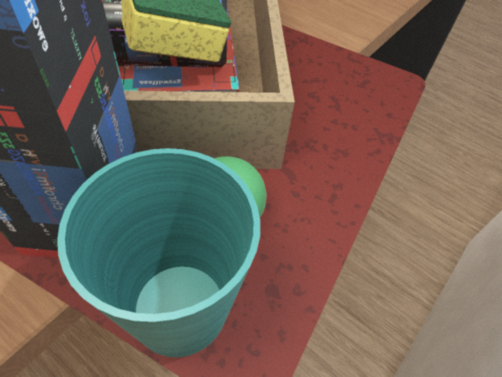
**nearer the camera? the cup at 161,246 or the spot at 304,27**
The cup at 161,246.

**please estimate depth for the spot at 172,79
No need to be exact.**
0.38 m.

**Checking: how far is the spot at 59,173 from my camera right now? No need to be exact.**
0.21 m.

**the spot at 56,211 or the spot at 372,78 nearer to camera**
The spot at 56,211.

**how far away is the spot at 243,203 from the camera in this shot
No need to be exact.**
0.20 m.

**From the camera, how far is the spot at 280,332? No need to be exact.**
0.27 m.

